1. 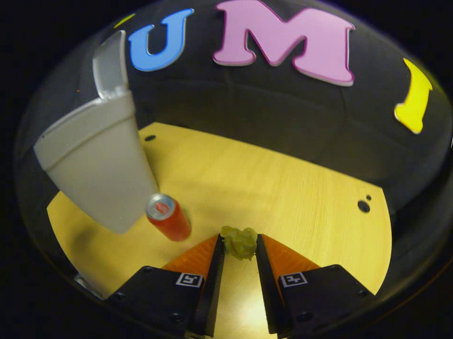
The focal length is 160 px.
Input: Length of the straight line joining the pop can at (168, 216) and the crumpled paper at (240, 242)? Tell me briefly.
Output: Roughly 129mm.
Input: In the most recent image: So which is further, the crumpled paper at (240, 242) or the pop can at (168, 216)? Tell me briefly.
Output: The pop can is the farther one.
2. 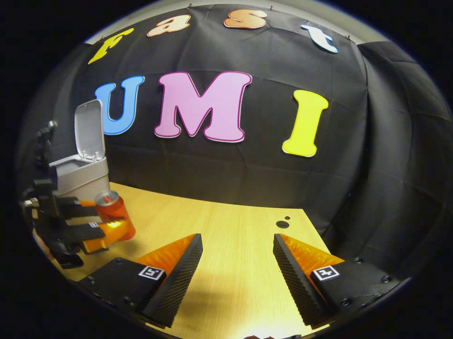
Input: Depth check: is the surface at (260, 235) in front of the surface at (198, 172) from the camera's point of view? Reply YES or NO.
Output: YES
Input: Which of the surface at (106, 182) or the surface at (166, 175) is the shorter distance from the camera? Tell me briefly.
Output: The surface at (106, 182) is in front.
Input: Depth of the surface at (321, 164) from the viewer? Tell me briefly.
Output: That's 560mm.
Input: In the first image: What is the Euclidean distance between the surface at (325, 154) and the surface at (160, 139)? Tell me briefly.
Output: Estimated: 636mm.
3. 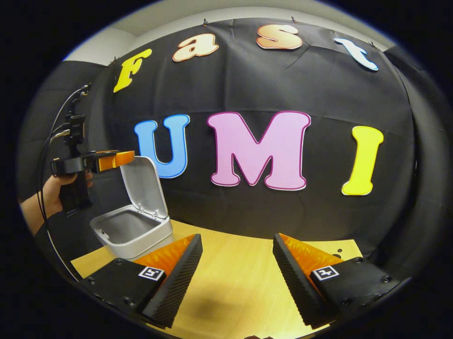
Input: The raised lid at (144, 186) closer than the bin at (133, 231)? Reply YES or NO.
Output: YES
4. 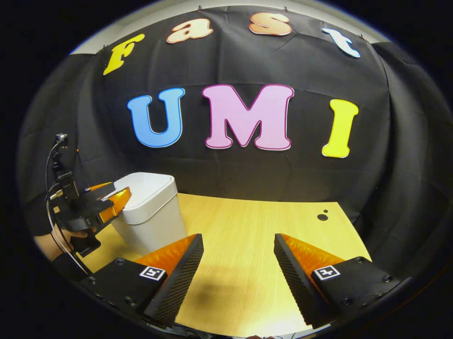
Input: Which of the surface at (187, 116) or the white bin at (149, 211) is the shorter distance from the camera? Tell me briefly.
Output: The white bin at (149, 211) is closer.
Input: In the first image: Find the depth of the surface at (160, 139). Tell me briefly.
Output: I'd estimate 582mm.
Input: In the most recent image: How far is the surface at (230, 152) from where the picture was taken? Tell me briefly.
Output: The depth is 637mm.
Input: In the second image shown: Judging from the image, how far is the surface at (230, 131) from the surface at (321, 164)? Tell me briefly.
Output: Estimated: 422mm.
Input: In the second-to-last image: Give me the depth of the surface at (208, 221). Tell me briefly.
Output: I'd say 692mm.
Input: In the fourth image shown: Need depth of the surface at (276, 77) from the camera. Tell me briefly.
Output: It's about 445mm away.
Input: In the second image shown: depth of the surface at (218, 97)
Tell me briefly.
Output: It's about 472mm away.
